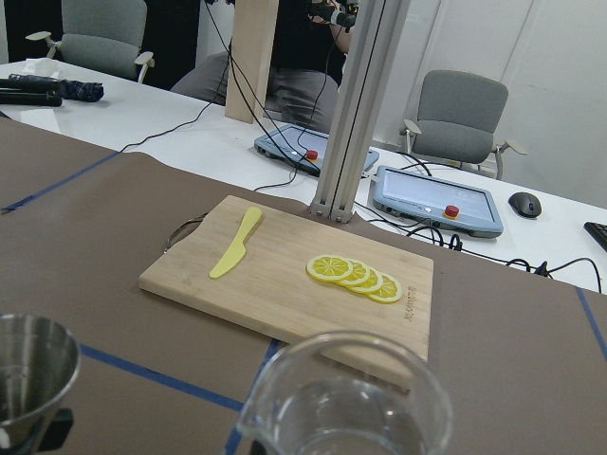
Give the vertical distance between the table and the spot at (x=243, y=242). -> approx. 2.0 cm
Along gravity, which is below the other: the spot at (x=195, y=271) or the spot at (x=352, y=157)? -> the spot at (x=195, y=271)
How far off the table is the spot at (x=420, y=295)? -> approx. 1.7 cm
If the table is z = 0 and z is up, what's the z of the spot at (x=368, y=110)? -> approx. 18.9 cm
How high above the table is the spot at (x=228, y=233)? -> approx. 1.8 cm
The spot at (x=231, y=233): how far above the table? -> approx. 1.8 cm
